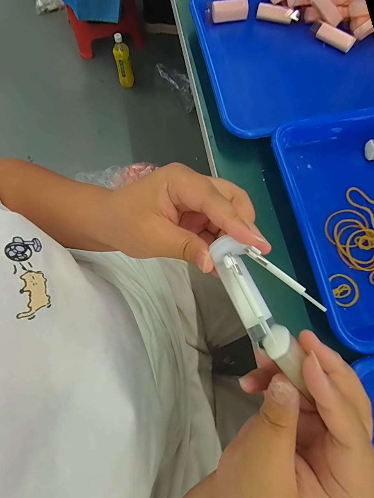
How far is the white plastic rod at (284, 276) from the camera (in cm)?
18.1
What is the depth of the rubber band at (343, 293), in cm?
26.3
